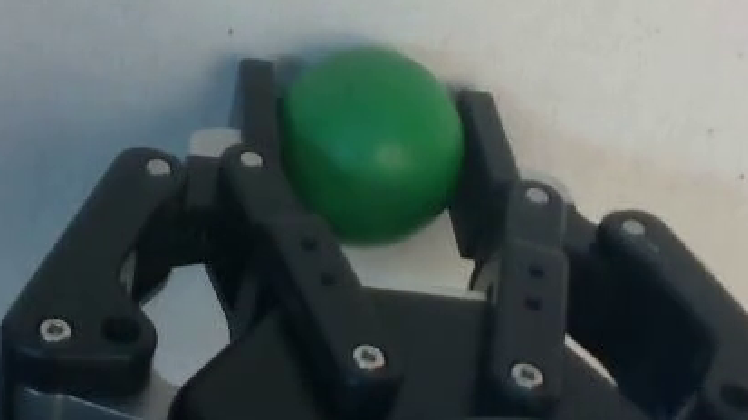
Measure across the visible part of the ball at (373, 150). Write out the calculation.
Physical size ≈ 4.3 cm
Edges: (373, 46), (373, 245)
Size in pixels = 245 − 46 = 199 px
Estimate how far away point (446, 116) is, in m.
0.223
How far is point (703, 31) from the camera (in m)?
0.243
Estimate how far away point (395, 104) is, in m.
0.219
